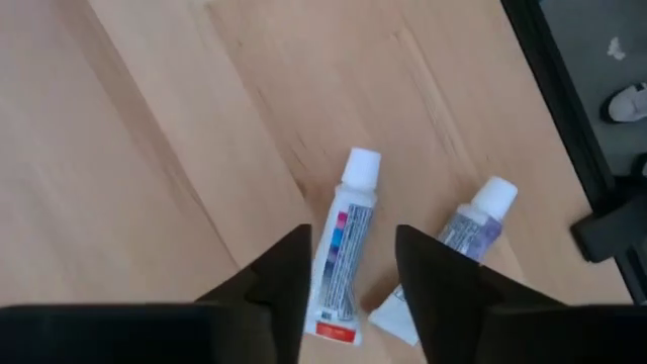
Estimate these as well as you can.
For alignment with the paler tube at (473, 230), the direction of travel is right.
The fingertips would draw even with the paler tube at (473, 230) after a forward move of 4.4 centimeters.
